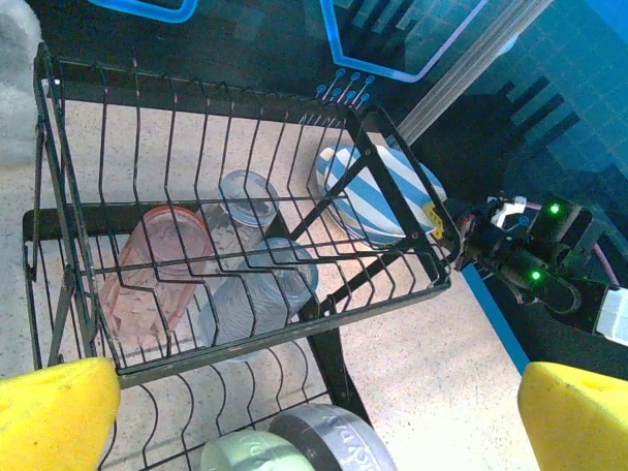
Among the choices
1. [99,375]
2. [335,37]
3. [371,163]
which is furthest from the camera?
[335,37]

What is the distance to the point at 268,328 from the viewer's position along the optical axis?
0.38 m

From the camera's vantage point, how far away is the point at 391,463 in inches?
12.46

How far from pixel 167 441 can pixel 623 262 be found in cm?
69.3

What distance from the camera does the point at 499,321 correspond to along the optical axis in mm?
773

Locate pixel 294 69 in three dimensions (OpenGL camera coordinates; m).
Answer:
(-0.031, 0.270, -0.653)

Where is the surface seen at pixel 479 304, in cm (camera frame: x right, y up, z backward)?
(31.8, -13.2, -77.2)

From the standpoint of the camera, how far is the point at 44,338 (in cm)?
37.4

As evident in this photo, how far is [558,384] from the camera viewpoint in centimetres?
7.9

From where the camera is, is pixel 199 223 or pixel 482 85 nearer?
pixel 199 223

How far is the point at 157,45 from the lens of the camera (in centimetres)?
52.2

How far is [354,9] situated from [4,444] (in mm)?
660

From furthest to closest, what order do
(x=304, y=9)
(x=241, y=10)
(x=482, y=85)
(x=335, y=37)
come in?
(x=482, y=85) → (x=335, y=37) → (x=304, y=9) → (x=241, y=10)

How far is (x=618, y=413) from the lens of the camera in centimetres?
6.6

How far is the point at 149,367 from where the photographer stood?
0.585ft

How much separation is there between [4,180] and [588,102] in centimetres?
83.1

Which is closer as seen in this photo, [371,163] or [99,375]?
[99,375]

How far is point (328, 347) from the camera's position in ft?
1.52

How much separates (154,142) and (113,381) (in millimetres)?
538

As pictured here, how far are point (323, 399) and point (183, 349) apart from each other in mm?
170

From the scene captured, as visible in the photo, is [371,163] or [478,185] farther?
[478,185]

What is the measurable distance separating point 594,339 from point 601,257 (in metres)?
0.14

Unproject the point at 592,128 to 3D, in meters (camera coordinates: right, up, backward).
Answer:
(0.453, 0.174, -0.651)
